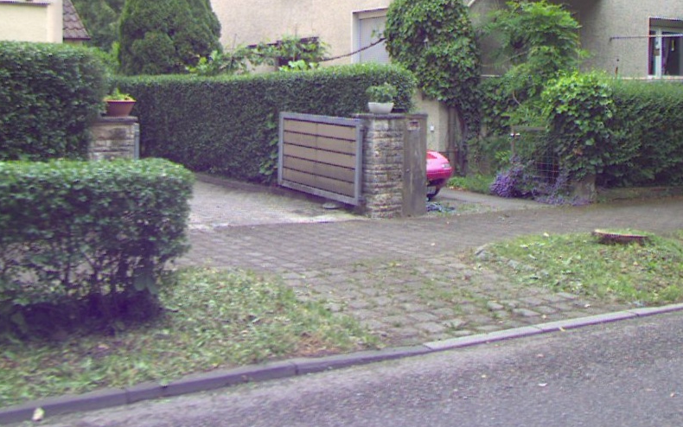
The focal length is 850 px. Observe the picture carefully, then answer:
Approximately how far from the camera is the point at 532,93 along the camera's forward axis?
46.8 ft

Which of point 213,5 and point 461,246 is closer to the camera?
point 461,246

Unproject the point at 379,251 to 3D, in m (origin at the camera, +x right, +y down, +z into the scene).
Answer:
(0.34, 0.33, 8.03)

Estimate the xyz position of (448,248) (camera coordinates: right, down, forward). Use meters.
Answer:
(1.01, 0.31, 8.42)

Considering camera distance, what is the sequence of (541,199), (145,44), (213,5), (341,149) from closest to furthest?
(341,149) → (541,199) → (145,44) → (213,5)

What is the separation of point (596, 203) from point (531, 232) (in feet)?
13.9

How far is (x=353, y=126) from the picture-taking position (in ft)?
34.8

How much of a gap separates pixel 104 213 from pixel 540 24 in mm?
10639

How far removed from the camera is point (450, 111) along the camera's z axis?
15641 mm

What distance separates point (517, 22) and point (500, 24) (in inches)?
17.4

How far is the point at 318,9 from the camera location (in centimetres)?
1778

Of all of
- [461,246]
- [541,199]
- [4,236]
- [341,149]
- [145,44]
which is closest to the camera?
[4,236]

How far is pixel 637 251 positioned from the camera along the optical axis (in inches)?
308

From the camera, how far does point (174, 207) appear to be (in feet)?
17.0

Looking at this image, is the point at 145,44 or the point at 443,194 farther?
the point at 145,44

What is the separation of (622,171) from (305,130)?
546cm

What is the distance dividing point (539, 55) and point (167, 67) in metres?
7.65

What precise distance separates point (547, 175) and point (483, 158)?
4.28ft

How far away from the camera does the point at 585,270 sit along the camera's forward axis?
750 centimetres

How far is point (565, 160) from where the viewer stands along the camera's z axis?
1308cm

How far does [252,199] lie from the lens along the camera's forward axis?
37.1ft

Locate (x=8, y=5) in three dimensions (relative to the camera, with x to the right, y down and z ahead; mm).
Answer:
(-3552, -2110, 8632)

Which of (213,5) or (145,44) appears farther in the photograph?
(213,5)
